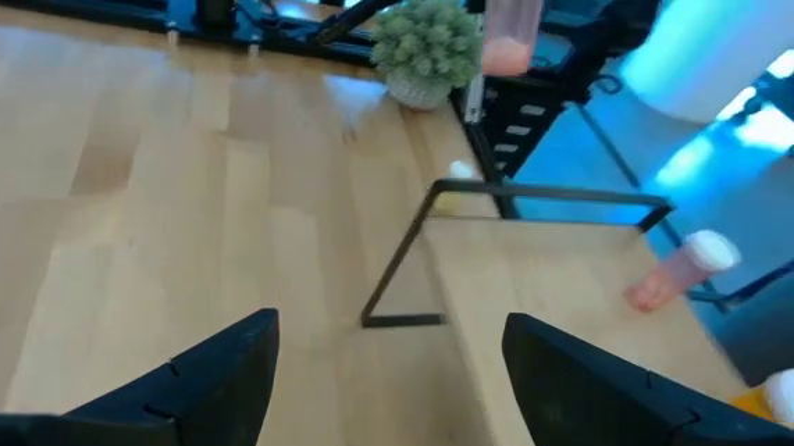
Sideways move to line up with the small pink bottle located at (708, 256), please. Report lengths in cm. No need to be exact. Answer: 21 to the right
How much does the wrist need to advance for the fingertips to be even with the small pink bottle located at (708, 256), in cm? No need to be exact. Just the number. Answer: 16
